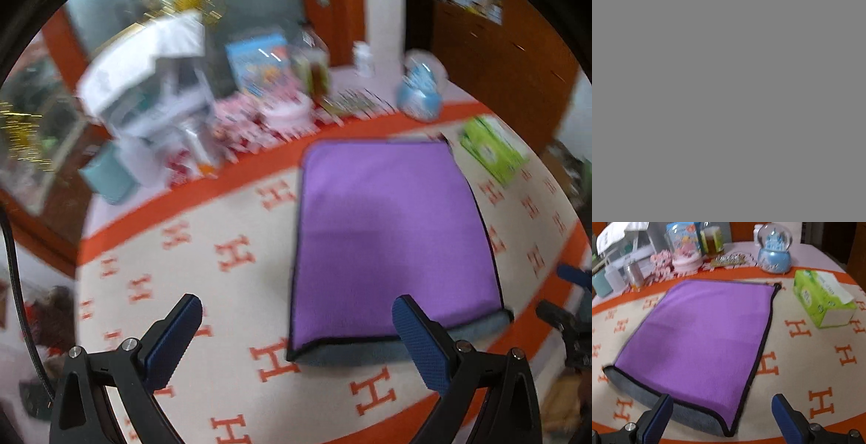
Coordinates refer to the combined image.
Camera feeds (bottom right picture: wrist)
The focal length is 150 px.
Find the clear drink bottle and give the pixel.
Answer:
[710,237]

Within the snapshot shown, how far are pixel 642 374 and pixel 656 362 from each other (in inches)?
1.46

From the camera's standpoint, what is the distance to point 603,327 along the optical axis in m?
0.375

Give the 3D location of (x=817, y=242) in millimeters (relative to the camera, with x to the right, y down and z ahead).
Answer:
(1919, -2060, 2490)

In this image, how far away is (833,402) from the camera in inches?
7.40

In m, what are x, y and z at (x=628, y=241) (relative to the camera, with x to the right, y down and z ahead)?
(-0.408, -0.407, 0.458)

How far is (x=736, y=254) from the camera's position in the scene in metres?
0.542

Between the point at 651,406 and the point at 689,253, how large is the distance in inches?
18.79

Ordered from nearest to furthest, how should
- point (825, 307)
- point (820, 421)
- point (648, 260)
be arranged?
point (820, 421) < point (825, 307) < point (648, 260)

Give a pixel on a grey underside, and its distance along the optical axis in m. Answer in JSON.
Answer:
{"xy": [699, 418], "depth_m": 0.175}

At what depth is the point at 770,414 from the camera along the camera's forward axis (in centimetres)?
19.4

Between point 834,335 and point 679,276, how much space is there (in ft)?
1.575

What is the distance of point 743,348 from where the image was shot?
265mm

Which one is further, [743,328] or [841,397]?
[743,328]

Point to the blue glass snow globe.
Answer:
(774, 250)

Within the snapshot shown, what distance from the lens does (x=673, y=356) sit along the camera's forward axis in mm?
269

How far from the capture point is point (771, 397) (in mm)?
210

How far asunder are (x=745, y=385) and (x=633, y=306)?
41.0 cm

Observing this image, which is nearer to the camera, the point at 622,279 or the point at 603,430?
the point at 603,430

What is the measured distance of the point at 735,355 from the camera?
258mm
